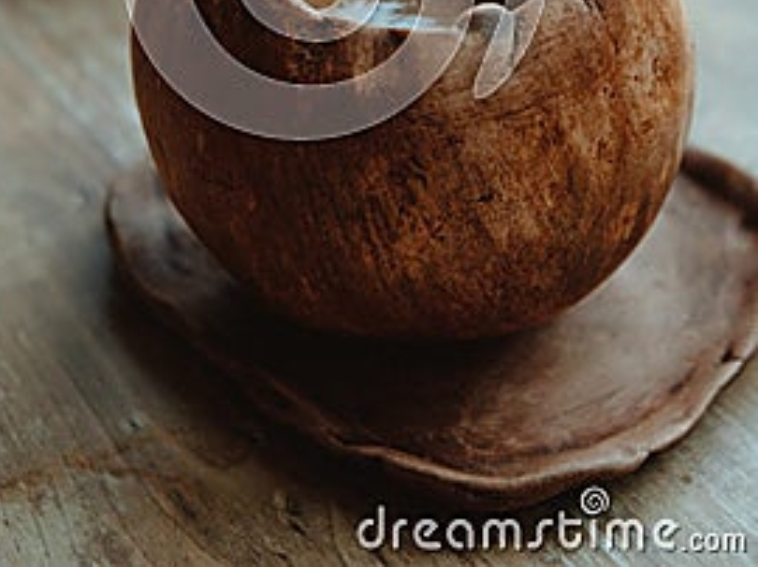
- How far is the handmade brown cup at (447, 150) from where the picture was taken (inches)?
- 20.8 in
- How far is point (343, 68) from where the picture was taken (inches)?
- 20.7 in
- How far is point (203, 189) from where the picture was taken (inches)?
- 21.6 in
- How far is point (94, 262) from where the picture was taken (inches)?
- 24.0 in
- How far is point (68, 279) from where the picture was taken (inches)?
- 23.8 in
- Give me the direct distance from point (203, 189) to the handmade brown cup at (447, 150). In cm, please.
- 5.1 cm
